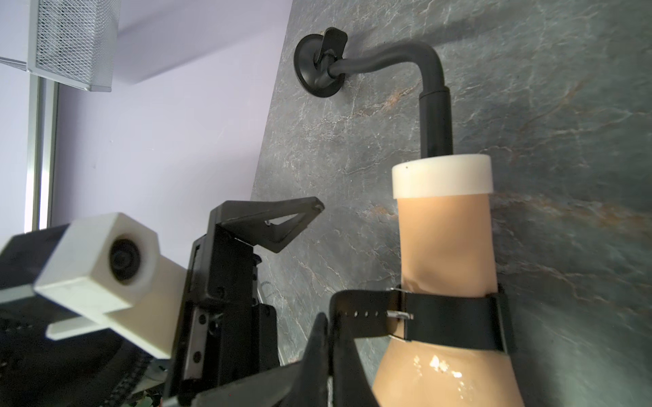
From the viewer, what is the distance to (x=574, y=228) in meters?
0.10

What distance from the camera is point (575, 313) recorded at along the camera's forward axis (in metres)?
0.10

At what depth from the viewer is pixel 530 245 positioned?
0.12 meters

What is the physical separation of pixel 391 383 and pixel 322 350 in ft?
0.23

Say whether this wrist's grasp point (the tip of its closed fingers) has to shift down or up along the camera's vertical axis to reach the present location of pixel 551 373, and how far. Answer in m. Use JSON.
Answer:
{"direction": "down", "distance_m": 0.026}

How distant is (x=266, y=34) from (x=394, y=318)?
2.013 feet

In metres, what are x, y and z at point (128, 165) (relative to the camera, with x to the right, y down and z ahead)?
(-0.423, -0.065, 0.483)

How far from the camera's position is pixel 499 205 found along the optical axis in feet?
0.43

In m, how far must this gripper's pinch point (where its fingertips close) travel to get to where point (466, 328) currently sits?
0.06

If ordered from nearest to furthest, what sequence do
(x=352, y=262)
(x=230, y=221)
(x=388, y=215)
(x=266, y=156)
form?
(x=230, y=221) → (x=388, y=215) → (x=352, y=262) → (x=266, y=156)

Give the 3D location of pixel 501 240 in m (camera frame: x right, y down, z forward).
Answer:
(0.097, 0.022, 0.127)

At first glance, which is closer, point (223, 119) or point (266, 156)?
point (266, 156)

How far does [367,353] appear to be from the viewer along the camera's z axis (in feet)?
0.65

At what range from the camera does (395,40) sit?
0.21m

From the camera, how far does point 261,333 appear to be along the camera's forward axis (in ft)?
0.54

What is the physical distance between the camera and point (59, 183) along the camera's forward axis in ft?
1.46

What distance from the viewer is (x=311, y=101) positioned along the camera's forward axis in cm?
34.8

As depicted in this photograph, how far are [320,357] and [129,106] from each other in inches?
23.51

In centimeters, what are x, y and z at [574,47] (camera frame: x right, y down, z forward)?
(12.1, -6.9, 11.2)

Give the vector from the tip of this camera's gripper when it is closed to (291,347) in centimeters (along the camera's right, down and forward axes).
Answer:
(-4.9, 13.8, 21.3)

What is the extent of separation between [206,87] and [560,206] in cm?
59.7

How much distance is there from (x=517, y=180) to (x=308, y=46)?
0.23 meters

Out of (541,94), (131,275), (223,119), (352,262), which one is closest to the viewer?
(131,275)

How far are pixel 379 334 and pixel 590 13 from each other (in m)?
0.17

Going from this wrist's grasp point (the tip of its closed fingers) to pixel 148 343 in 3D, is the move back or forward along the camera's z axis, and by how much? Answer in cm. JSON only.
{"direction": "forward", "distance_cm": 2.4}

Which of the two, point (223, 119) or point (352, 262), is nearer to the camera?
point (352, 262)
